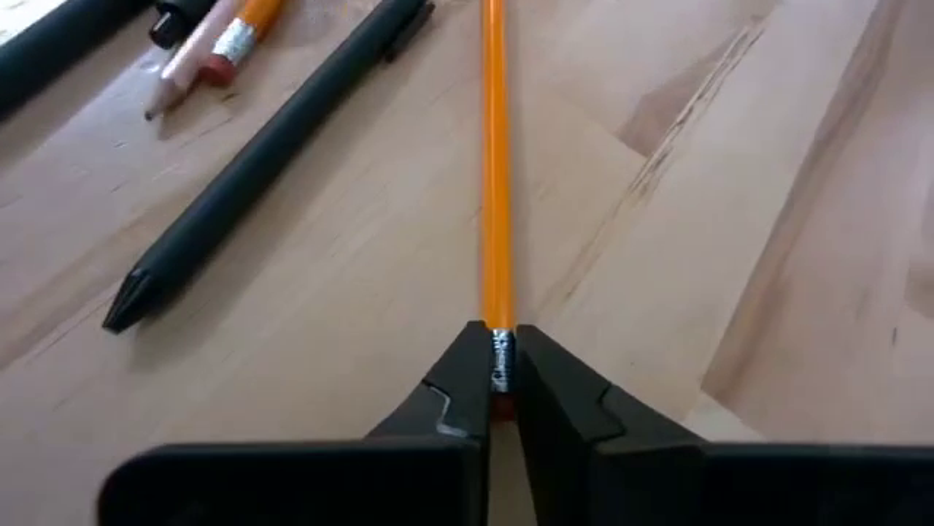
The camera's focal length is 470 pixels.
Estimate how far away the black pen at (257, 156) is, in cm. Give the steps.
True size: about 1.0 cm
Edges: (245, 145), (278, 174)
Size in pixels = sqrt((278 - 245)^2 + (174 - 145)^2) = 44 px
Distance = focal length * true size / size in pixels = 470 * 1.0 / 44 = 10.7 cm
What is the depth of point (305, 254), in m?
0.110
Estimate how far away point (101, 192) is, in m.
0.109
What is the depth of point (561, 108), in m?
0.144
